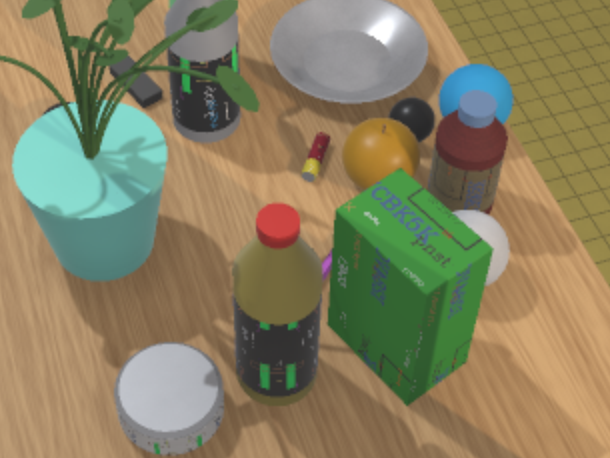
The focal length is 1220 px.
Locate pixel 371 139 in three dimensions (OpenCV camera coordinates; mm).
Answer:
(57, -79, 1066)

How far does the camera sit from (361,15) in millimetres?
1233

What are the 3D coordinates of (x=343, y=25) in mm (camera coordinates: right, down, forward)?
(39, -207, 1232)

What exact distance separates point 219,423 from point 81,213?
19.6cm

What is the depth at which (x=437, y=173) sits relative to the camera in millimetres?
1057

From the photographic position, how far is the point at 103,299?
40.68 inches

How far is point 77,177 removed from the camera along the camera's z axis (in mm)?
966

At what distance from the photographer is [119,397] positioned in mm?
939

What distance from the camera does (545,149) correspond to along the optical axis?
2085mm

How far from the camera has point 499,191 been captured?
1115 mm

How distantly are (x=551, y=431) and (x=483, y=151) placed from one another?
22.8 centimetres

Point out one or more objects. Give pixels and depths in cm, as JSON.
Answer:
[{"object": "bottle", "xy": [193, 97], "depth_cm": 109.2}, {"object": "ball", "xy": [415, 117], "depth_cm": 111.4}]

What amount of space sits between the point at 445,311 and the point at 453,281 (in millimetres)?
36

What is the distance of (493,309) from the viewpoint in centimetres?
103.9

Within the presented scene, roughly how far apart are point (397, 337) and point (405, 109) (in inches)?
10.58
